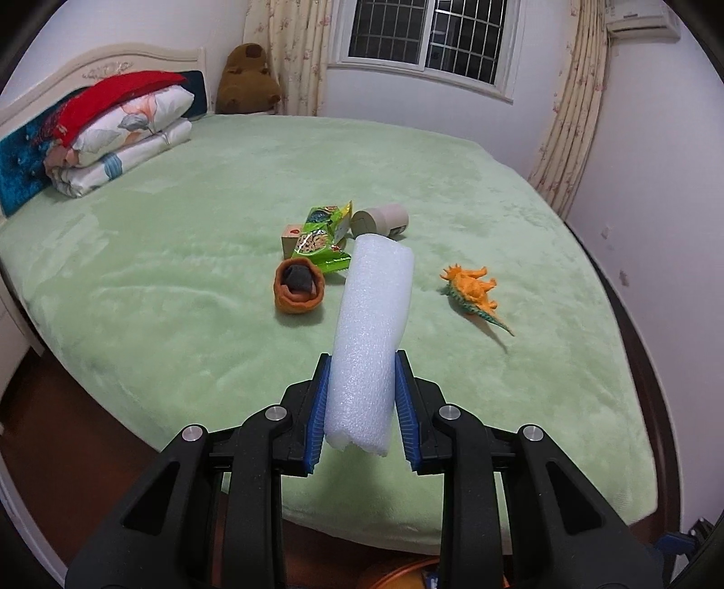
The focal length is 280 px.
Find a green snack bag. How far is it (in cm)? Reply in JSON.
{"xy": [322, 239], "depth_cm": 30.7}
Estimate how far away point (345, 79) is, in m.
1.792
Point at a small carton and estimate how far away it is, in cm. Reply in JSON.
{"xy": [290, 236], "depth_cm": 32.6}
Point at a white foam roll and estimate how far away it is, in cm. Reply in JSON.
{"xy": [371, 335], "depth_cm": 12.0}
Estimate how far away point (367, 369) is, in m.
0.111
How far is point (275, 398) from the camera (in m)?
0.198
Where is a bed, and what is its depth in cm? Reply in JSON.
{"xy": [181, 280], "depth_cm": 28.0}
